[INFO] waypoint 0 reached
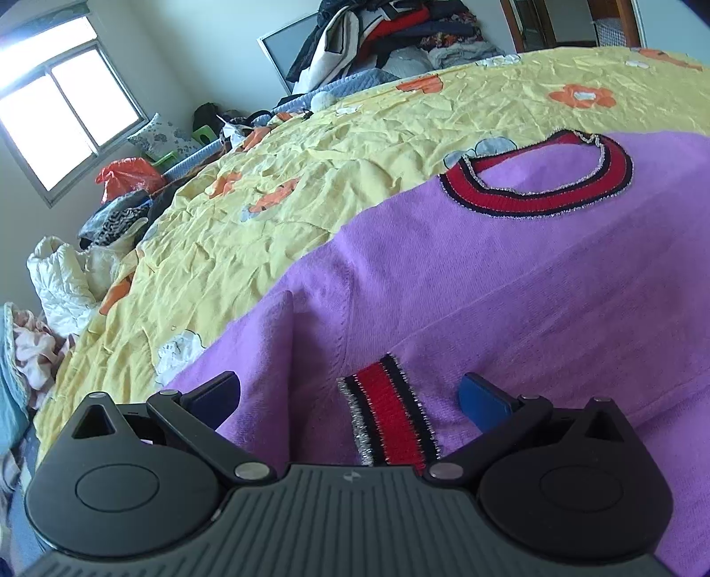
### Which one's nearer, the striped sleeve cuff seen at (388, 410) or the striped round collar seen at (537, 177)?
The striped sleeve cuff.

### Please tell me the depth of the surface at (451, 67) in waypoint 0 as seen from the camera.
56.2 cm.

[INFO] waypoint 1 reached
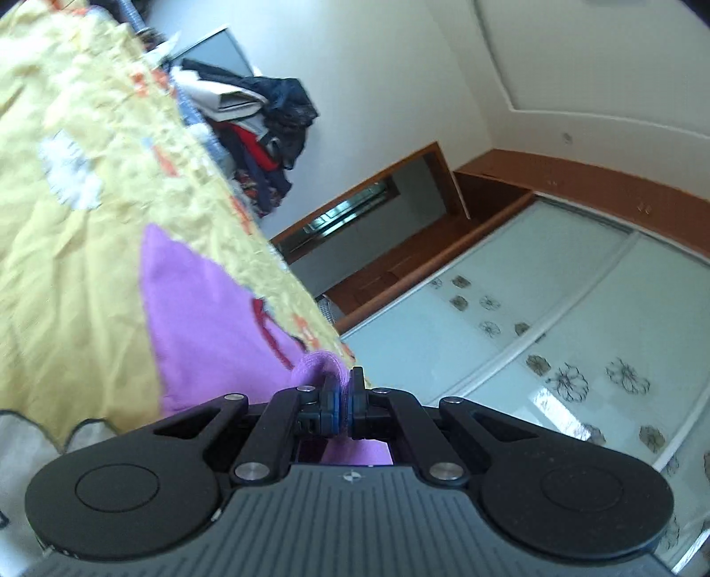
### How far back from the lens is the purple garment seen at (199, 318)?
23.3 cm.

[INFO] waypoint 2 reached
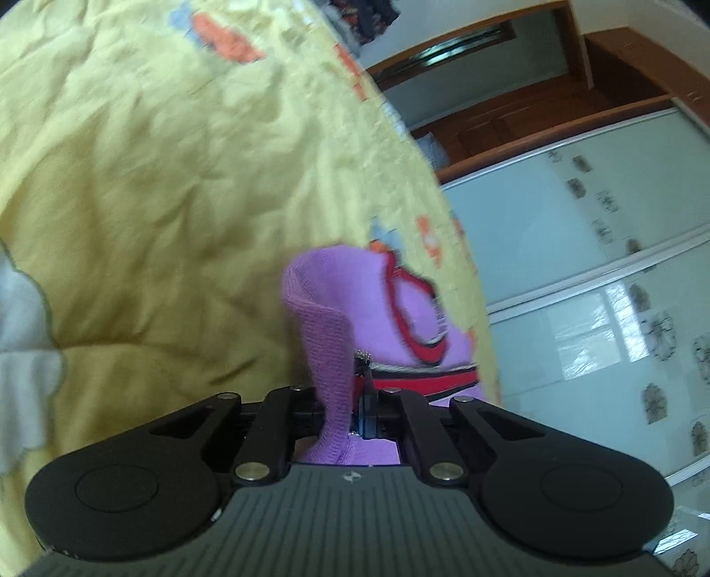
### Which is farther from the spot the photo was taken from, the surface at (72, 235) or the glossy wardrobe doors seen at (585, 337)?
The glossy wardrobe doors seen at (585, 337).

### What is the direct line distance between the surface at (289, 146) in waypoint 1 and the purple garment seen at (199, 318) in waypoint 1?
205.5 cm.

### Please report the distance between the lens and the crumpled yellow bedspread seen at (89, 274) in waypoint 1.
13.9 cm.

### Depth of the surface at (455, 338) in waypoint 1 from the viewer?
146.1 cm.

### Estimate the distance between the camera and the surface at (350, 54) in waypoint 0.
144.2 cm.

